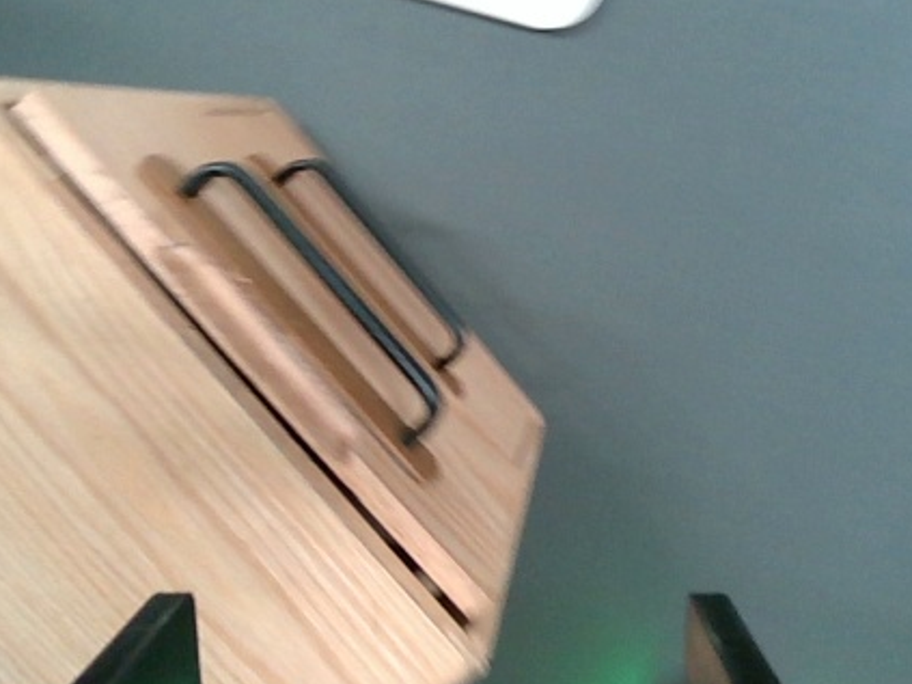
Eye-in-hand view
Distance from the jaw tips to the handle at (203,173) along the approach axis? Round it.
Still 27cm.

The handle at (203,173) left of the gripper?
yes

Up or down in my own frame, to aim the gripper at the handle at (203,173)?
Go up.

